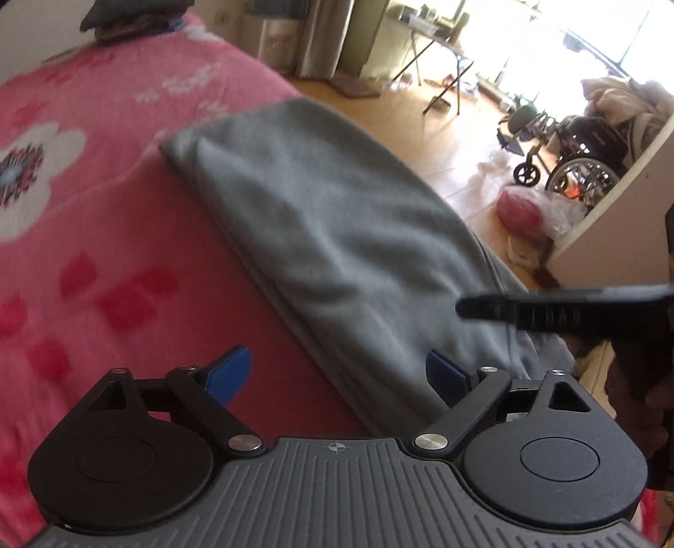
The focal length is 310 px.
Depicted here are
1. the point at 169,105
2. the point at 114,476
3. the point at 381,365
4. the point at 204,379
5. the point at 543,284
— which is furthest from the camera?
the point at 543,284

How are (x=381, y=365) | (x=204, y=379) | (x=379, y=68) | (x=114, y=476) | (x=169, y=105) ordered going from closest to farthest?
(x=114, y=476) < (x=204, y=379) < (x=381, y=365) < (x=169, y=105) < (x=379, y=68)

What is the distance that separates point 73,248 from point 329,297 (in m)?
0.243

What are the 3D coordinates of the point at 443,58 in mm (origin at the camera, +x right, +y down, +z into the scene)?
(731, -1489, 1717)

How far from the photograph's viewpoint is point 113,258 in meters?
0.228

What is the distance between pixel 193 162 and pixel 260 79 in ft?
0.892

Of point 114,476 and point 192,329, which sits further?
point 192,329

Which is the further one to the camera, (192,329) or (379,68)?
(379,68)

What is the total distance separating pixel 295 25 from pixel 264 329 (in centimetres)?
164.1

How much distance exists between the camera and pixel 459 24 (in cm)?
118.0

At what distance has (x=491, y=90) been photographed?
2002 millimetres

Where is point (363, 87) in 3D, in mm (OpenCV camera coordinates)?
(144, -1049, 1540)

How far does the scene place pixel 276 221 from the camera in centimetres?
25.3

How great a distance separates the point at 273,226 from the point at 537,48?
2615mm

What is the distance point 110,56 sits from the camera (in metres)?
0.412

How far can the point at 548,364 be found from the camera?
0.231 m

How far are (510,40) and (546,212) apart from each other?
5.580 feet

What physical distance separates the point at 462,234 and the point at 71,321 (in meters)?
0.381

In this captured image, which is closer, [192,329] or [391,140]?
[192,329]

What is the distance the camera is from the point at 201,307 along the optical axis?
232 millimetres

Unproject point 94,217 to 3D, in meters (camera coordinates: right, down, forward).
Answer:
(-0.239, -0.057, 0.240)

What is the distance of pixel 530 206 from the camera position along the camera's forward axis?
1.140 meters

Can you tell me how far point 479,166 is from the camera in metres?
1.452
